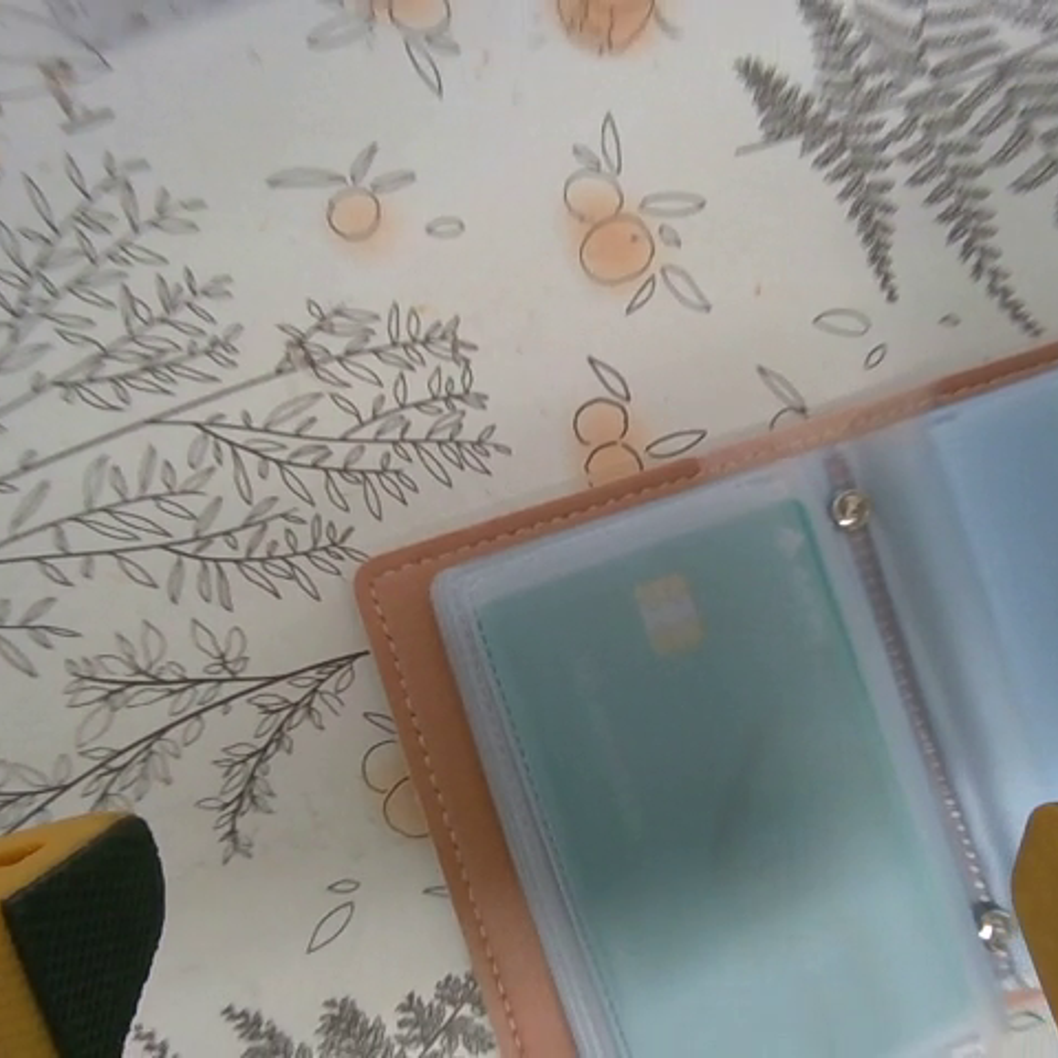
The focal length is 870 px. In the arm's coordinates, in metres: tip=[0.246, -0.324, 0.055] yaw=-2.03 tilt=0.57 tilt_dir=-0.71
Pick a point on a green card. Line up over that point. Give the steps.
Green card: pixel (691, 739)
Where the gripper would land: (547, 794)
Error right in the picture ≈ 0.022 m
Error up in the picture ≈ 0.007 m
Picture right, in the arm's axes = (cos(yaw), sin(yaw)) = (cos(-2.03), sin(-2.03)) = (-0.443, -0.896)
Picture up, in the arm's axes = (-sin(yaw), cos(yaw)) = (0.896, -0.443)
Move = error right × picture right + error up × picture up = 0.022 × (-0.443, -0.896) + 0.007 × (0.896, -0.443) = (-0.003, -0.023) m
New position = tip + move = (0.246, -0.324) + (-0.003, -0.023) = (0.243, -0.347) m
Distance to move = √((-0.003)² + (-0.023)²) = 0.023 m
Already lined up (within 0.02 m)? 0.023 ≥ 0.02, so no
